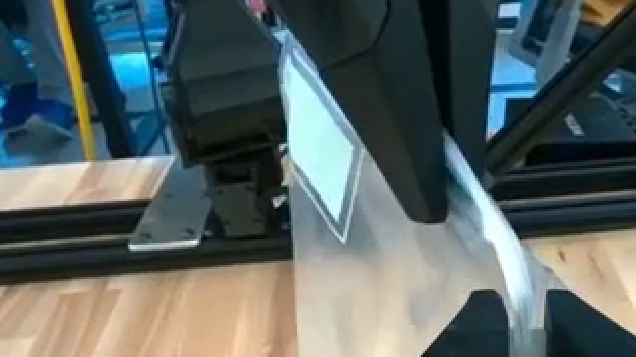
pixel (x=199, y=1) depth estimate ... 16.6 in
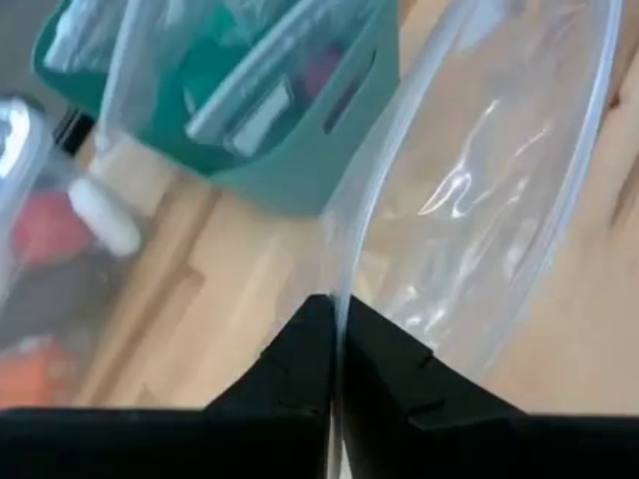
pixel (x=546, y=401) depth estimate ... 11.9 in
